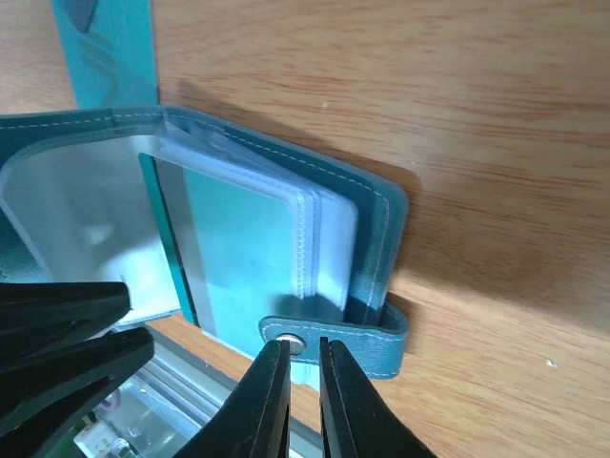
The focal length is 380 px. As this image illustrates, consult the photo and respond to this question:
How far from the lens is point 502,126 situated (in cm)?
7.0

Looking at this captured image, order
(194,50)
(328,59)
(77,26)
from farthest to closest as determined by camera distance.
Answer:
1. (77,26)
2. (194,50)
3. (328,59)

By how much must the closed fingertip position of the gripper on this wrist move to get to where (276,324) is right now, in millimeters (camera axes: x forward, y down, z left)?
(18, -4, 8)

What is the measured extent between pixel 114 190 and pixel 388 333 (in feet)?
0.321

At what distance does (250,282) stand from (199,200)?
0.031 meters

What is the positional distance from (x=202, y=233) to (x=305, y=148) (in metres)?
0.045

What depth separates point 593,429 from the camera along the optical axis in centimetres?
9.4

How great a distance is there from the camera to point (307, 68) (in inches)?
3.45

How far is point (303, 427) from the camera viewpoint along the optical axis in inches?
8.57

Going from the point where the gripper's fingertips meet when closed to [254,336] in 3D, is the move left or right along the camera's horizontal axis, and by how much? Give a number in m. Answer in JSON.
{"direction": "left", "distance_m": 0.019}

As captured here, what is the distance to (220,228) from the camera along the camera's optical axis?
0.113 meters

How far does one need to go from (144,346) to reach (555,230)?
0.115 metres

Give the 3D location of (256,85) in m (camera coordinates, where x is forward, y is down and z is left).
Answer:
(0.099, -0.037, 0.012)

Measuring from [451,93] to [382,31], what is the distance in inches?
0.72

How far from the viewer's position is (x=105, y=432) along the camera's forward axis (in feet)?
2.512

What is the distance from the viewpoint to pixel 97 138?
0.114m

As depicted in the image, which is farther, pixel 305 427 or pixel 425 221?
pixel 305 427

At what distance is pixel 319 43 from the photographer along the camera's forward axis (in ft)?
0.271

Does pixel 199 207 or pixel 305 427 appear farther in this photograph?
pixel 305 427

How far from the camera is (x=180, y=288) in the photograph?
0.149 metres

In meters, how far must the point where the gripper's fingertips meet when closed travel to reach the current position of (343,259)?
0.027

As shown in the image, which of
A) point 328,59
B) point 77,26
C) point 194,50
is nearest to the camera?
point 328,59

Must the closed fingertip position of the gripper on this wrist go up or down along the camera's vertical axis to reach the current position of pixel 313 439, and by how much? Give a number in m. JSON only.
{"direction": "down", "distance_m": 0.091}

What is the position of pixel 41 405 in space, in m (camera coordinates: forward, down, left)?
(0.095, 0.046, 0.067)

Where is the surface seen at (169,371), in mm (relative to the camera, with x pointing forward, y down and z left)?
(296, 115, 106)

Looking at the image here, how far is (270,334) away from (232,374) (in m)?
0.125
